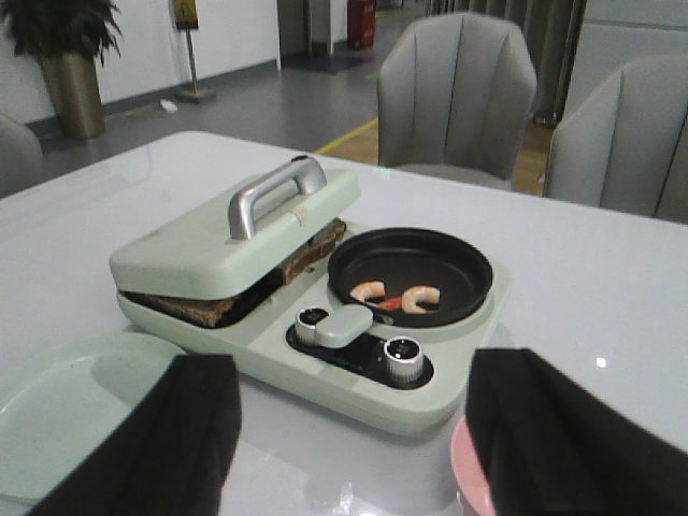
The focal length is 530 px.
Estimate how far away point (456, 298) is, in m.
0.52
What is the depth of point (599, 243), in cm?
73.8
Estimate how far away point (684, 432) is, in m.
0.45
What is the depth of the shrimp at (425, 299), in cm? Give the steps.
True span ≈ 3.5 cm
Endpoints: (402, 299), (439, 299)
Span in pixels = 439 − 402 = 37 px
Depth = focal length × true span ÷ span in pixels = 530 × 3.5 ÷ 37 = 50.1 cm
